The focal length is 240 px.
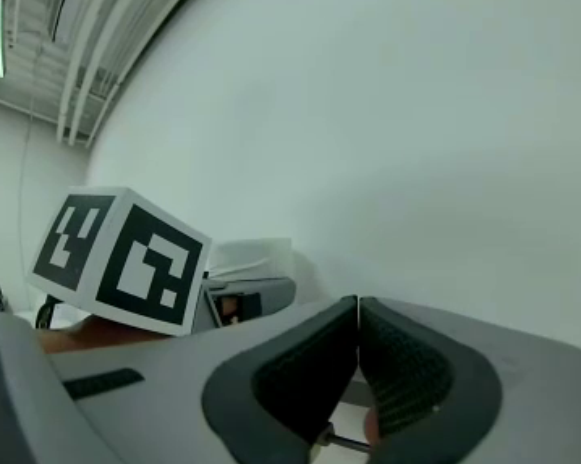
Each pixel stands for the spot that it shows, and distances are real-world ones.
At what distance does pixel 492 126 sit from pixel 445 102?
5.8 centimetres

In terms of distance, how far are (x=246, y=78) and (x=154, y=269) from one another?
1.488ft

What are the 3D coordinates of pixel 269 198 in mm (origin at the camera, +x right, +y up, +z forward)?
(-32, 49, 363)

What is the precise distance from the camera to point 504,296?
6.38 inches

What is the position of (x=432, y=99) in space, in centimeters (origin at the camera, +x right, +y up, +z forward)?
(14.9, 14.0, 20.5)

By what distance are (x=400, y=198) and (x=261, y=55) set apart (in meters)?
0.43

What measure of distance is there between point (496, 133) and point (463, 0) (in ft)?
0.68

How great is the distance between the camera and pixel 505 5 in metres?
0.13

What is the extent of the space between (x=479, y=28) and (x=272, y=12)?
0.49 m

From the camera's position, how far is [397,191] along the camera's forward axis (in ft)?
0.76

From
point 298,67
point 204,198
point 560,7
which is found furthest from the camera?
point 204,198

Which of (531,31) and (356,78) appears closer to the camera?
(531,31)

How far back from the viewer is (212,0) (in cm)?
79.5

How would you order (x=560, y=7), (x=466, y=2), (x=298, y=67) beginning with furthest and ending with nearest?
(x=298, y=67), (x=466, y=2), (x=560, y=7)

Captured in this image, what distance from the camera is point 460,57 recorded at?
0.18m

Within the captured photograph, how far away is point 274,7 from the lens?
0.45 meters

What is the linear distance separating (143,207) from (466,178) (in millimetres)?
260

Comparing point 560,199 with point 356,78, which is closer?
point 560,199

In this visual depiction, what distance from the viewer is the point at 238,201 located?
41.5cm

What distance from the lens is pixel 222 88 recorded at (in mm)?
521

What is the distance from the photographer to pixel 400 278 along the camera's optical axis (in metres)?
0.23

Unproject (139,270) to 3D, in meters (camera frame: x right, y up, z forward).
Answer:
(-0.091, -0.026, 0.148)

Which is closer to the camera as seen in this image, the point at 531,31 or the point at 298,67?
the point at 531,31
